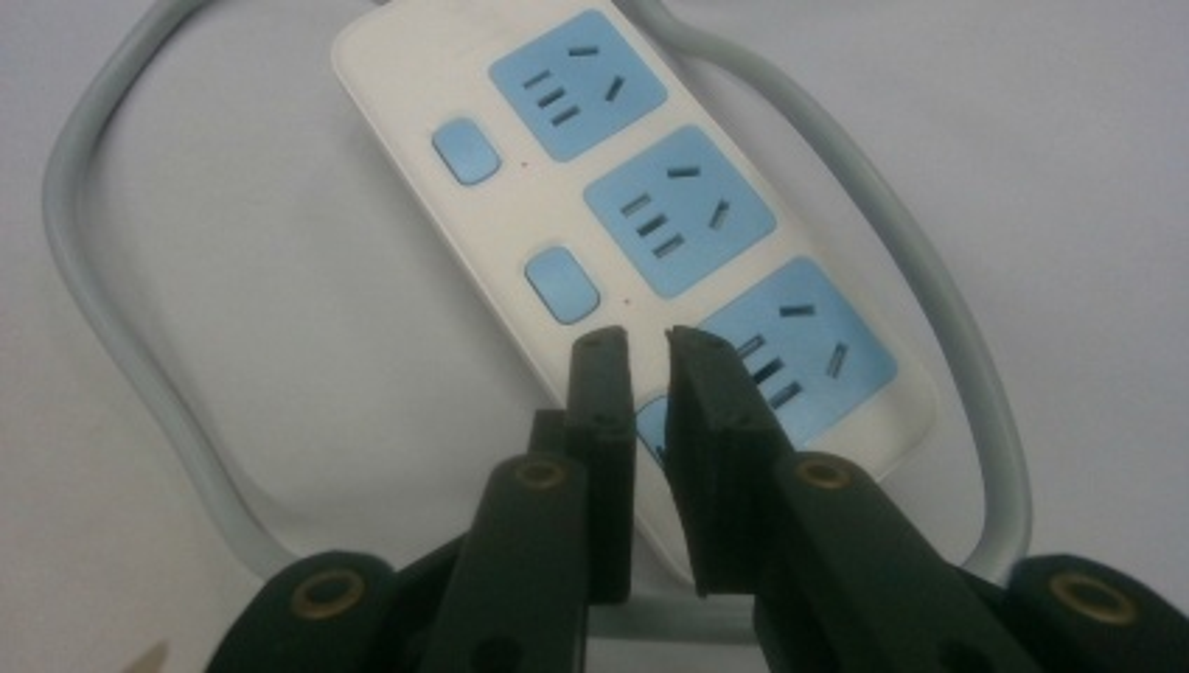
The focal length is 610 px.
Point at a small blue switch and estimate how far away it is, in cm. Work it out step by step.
Pixel: (562, 284)
Endpoints: (538, 253), (585, 316)
Span in the image = sqrt((585 - 538)^2 + (316 - 253)^2) = 79 px
Actual span: about 1.8 cm
Distance from the camera = focal length * actual span / span in the image = 610 * 1.8 / 79 = 13.9 cm
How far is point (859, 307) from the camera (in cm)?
13.6
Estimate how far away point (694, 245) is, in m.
0.140
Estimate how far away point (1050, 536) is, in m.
0.152
